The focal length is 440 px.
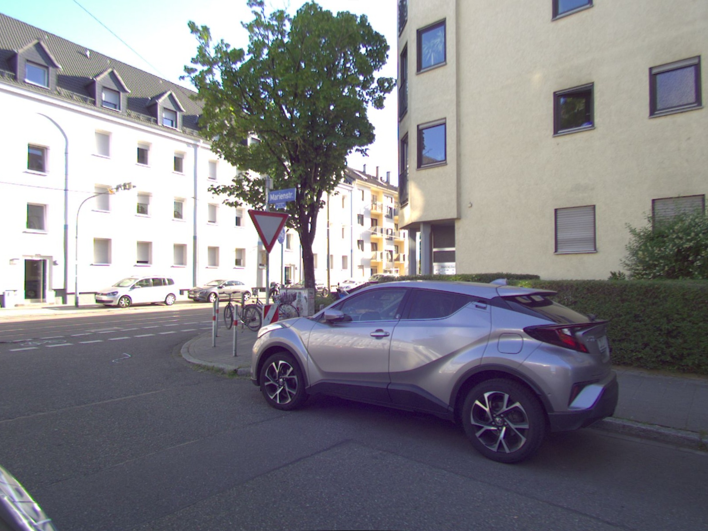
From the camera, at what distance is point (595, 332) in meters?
3.71

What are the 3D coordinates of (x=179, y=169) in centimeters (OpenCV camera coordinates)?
(-1269, -677, 3215)

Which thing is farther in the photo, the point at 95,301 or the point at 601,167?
the point at 95,301

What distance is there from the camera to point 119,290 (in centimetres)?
2289

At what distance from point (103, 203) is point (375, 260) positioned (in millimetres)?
29585

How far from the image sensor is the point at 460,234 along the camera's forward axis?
48.2 ft

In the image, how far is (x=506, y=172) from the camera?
437 inches

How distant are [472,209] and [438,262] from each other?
379cm

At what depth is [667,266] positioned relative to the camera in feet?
24.4

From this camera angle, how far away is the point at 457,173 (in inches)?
465

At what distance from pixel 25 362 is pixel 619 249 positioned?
39.2 feet

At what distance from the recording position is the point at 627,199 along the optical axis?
9.39 m

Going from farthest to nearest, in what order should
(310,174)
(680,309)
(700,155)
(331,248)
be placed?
(331,248)
(310,174)
(700,155)
(680,309)

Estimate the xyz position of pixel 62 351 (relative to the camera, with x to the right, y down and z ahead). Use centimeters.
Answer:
(-625, 178, 951)

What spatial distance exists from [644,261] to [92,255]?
87.2 feet

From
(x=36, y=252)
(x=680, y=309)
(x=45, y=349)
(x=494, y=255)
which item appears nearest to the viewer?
(x=680, y=309)

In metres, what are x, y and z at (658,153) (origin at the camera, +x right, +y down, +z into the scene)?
(6.29, -2.25, 9.07)

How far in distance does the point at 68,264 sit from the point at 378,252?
34.2 metres

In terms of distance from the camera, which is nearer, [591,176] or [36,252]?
[591,176]

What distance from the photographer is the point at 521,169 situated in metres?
10.9

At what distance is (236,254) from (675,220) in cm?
3038

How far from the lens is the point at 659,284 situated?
6391mm

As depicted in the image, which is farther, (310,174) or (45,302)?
(45,302)
